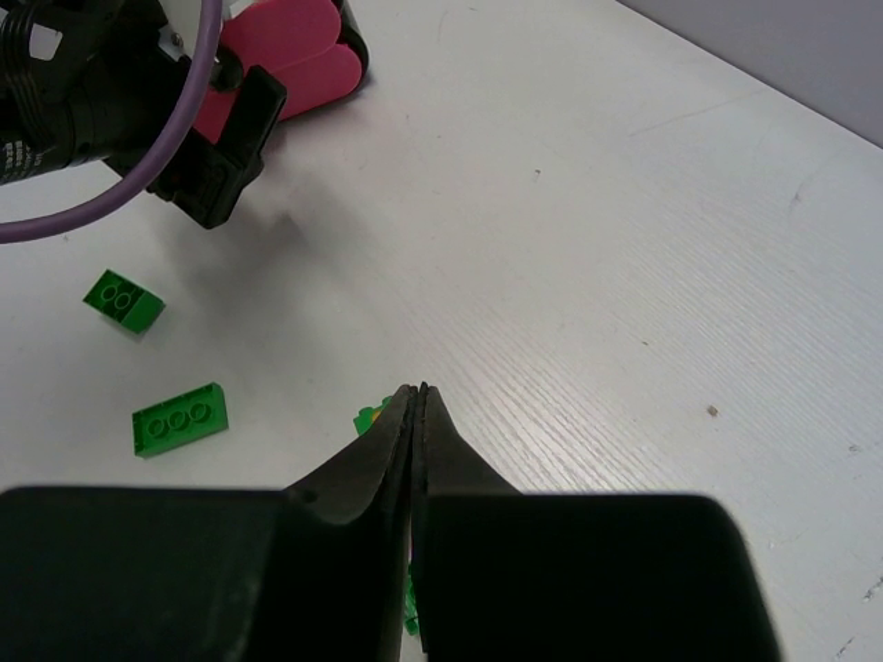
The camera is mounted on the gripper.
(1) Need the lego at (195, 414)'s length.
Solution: ~67mm.
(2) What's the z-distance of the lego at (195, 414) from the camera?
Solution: ~372mm.
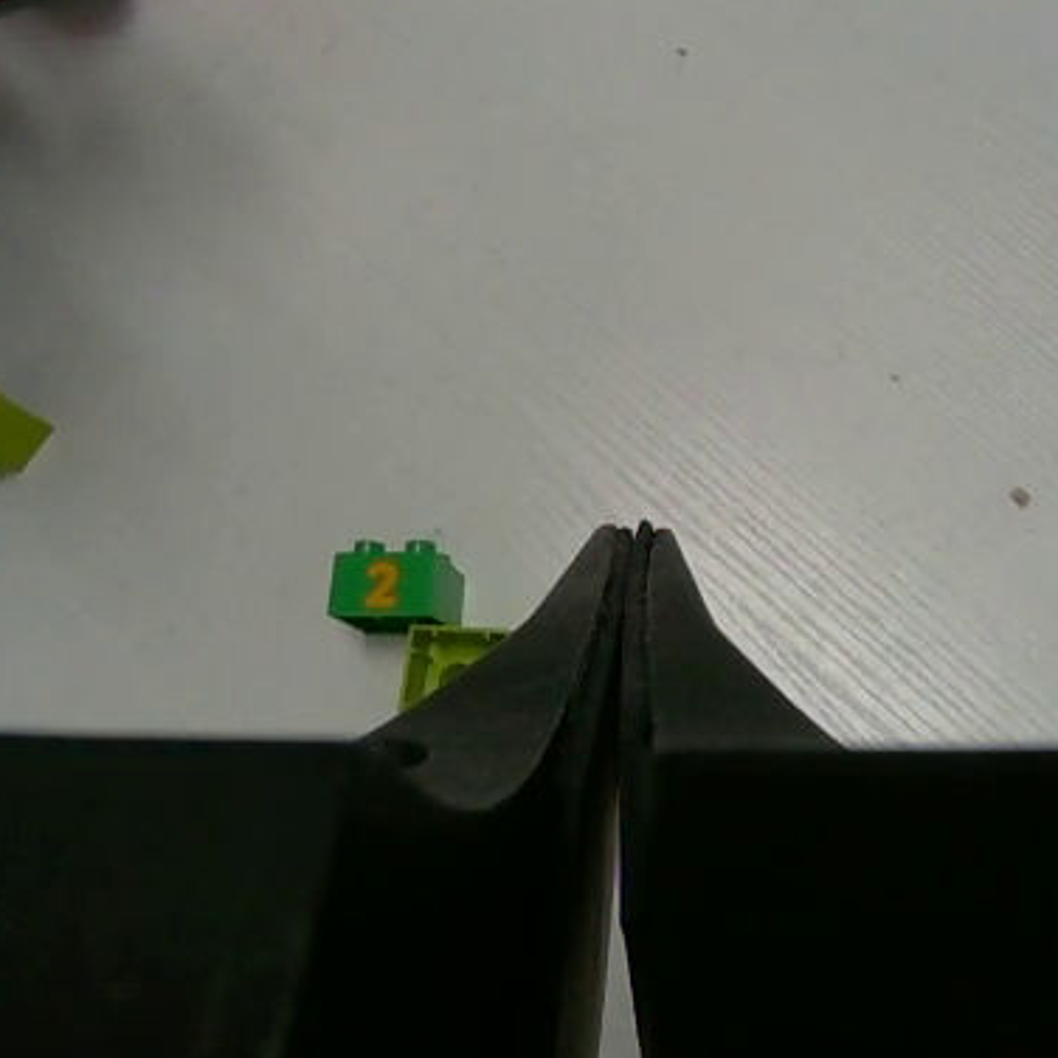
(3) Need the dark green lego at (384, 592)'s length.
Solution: ~39mm.
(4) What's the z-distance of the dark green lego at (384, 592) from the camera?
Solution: ~322mm.
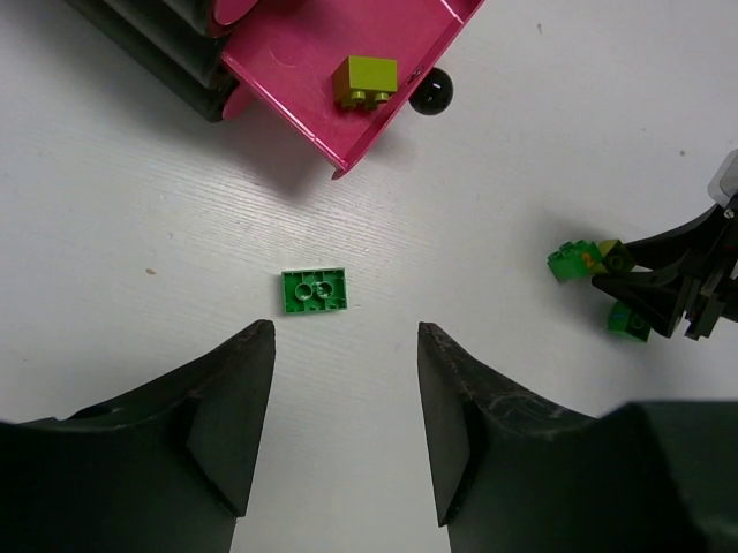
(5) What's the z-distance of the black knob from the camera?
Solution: ~296mm.
